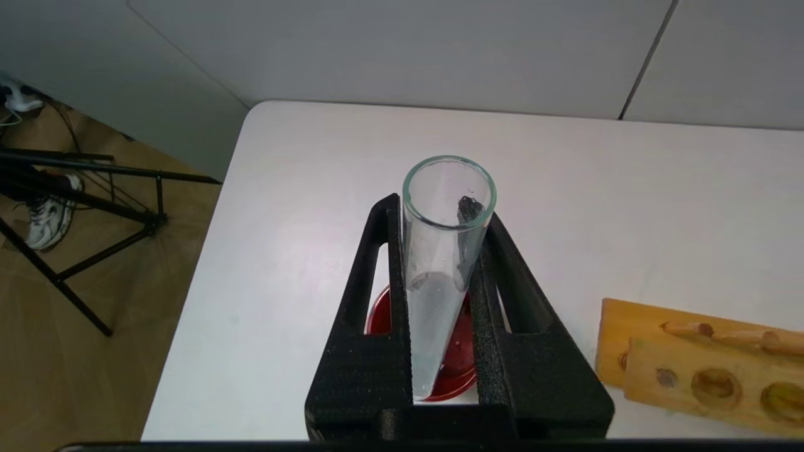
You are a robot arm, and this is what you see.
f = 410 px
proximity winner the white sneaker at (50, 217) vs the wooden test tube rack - The wooden test tube rack
